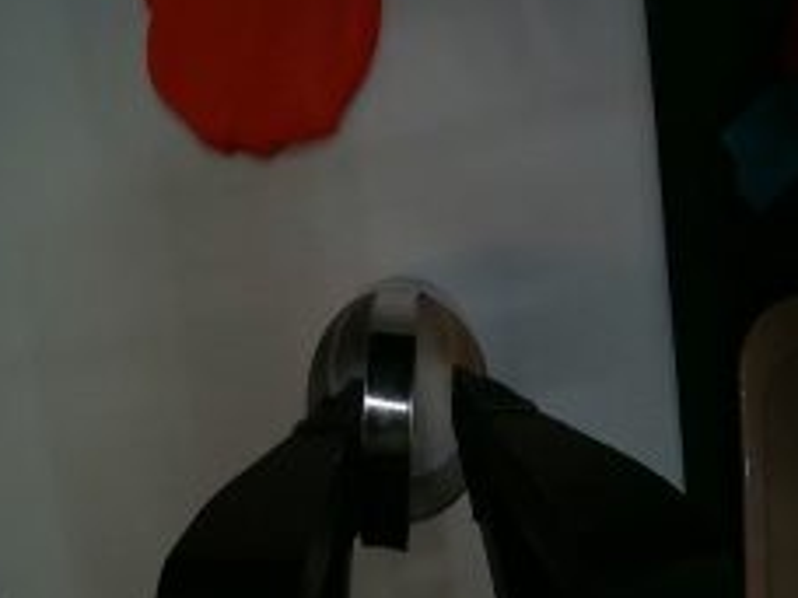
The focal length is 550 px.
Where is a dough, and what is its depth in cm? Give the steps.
Pixel: (257, 22)
Opposite edges: (148, 22), (379, 22)
Size in the image = 379 - 148 = 231 px
Real size ≈ 8.0 cm
Distance = focal length × real size / size in the image = 550 × 8.0 / 231 = 19.0 cm
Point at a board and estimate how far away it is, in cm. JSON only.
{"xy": [75, 309], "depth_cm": 20.5}
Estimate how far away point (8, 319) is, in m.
0.21
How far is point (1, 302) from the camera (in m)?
0.21
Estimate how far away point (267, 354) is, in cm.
20.0
